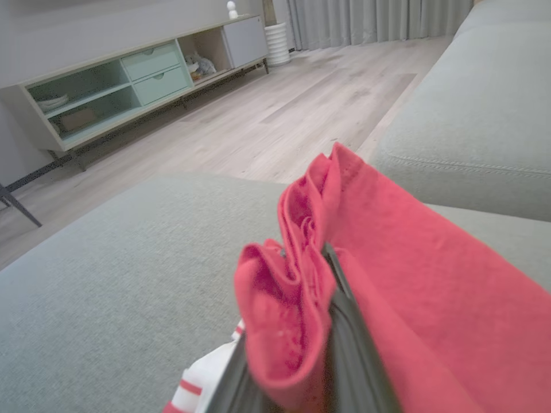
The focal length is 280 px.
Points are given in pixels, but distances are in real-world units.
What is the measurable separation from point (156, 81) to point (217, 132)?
0.61 m

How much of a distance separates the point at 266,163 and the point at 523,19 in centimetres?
117.0

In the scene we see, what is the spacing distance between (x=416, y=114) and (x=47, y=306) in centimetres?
58.4

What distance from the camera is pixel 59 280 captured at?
0.31m

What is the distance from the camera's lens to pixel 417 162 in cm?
41.8

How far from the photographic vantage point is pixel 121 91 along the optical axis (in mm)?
1916

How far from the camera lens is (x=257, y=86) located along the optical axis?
2.48 m

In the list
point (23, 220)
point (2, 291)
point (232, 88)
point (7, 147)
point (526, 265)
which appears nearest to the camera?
point (526, 265)

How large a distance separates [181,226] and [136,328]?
13.3 centimetres

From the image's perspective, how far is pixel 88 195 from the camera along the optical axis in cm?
145.3

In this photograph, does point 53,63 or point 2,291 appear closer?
point 2,291

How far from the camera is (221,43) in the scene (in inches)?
93.98

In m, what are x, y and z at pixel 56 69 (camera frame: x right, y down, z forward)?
(-1.273, -0.797, 1.791)

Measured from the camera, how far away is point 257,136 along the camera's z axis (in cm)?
155.9

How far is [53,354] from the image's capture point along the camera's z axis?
0.743 feet

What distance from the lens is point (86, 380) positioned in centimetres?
19.9

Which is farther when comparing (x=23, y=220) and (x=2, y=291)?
(x=23, y=220)

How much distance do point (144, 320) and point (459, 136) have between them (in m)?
0.46

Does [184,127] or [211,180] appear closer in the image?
[211,180]

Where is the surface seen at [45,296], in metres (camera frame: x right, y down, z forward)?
(-0.232, 0.091, 0.296)

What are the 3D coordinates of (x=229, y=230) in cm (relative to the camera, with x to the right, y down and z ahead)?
(-4.8, 2.6, 30.7)

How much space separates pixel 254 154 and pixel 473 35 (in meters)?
0.96

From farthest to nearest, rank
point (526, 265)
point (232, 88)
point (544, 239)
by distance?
1. point (232, 88)
2. point (544, 239)
3. point (526, 265)
